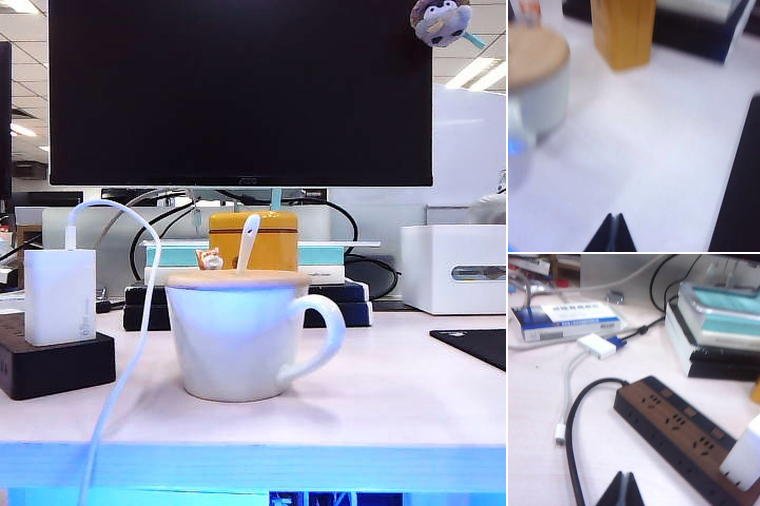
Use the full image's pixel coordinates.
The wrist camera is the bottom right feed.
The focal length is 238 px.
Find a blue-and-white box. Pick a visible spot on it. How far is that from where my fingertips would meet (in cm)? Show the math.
Where the fingertips would meet: pixel (625, 476), depth ≈ 9.5 cm
Blue-and-white box: pixel (567, 317), depth ≈ 46.6 cm
Forward = object depth − fingertip depth = 46.6 − 9.5 = 37.1 cm
Right of the fingertips ≈ -14.7 cm
Down from the fingertips ≈ -16.0 cm
Total distance = √(forward² + right² + down²) = √(37.1² + (-14.7)² + (-16.0)²) = 43.0 cm
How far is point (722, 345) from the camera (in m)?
0.430
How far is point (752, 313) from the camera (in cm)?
44.0
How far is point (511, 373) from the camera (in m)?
0.349
